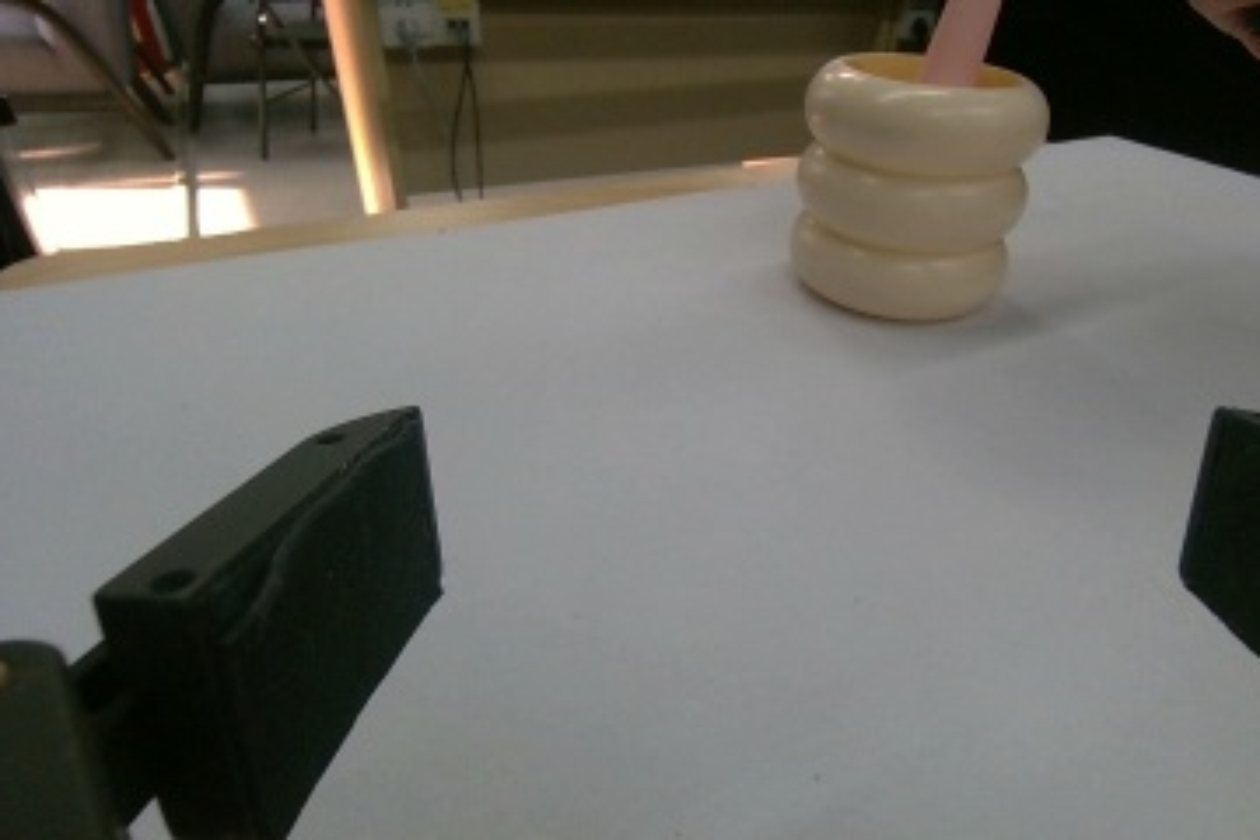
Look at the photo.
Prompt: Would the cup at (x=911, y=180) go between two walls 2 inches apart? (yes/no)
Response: No.

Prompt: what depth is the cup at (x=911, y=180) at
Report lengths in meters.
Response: 0.306 meters.

